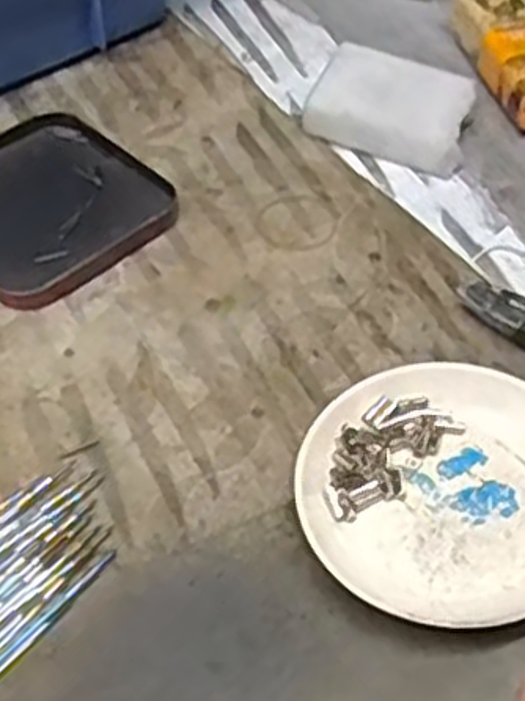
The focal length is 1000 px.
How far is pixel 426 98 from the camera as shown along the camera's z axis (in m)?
0.530

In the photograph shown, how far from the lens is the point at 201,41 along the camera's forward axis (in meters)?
0.593

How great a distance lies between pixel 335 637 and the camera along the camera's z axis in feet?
1.187

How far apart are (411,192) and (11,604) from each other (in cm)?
28.4

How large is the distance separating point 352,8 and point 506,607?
1.326 feet

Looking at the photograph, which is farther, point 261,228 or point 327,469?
point 261,228

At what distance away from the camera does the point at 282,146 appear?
539mm

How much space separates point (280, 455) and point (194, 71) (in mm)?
260

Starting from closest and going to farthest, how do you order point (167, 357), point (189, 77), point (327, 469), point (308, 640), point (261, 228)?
point (308, 640)
point (327, 469)
point (167, 357)
point (261, 228)
point (189, 77)

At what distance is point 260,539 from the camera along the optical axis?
0.388 m

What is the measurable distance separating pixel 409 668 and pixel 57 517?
146 mm

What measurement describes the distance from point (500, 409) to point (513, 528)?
0.177 ft

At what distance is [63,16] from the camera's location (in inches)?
21.65

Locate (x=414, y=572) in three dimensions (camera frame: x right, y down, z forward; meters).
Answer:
(0.057, 0.084, 0.371)

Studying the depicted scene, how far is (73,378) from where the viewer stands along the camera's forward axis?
0.441 metres

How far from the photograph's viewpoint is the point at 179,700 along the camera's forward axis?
34.6 cm

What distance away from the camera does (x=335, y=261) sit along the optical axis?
48.7 cm

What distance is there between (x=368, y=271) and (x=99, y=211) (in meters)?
0.132

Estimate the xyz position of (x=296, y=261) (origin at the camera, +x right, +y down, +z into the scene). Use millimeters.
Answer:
(17, -42, 486)

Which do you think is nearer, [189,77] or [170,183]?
[170,183]

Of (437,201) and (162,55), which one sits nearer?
(437,201)

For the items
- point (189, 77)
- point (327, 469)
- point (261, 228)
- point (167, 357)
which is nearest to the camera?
point (327, 469)

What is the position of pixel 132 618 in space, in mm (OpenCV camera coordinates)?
(-47, 98, 366)
